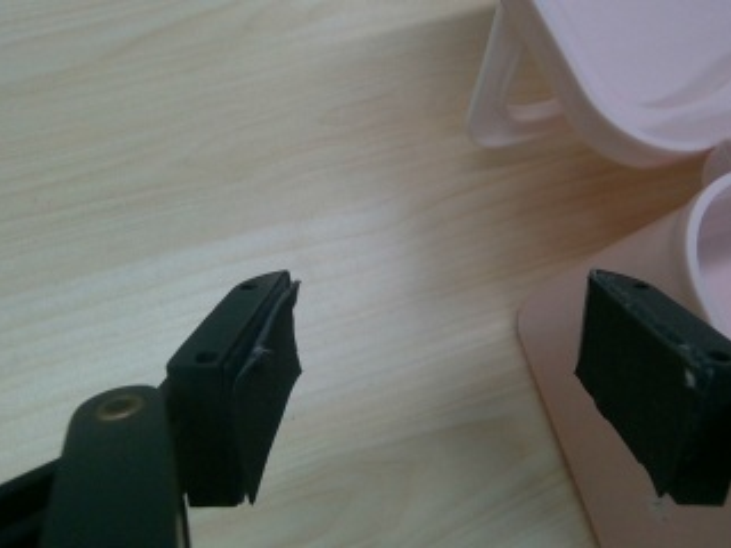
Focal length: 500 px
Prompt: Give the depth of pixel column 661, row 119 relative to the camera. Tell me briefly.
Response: Looks like 14.6 cm.

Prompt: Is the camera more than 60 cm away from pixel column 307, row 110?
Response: no

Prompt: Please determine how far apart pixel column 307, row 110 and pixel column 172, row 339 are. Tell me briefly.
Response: Best guess: 12.8 cm.

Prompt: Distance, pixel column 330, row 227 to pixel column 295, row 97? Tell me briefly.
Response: Around 7.1 cm, point to point.

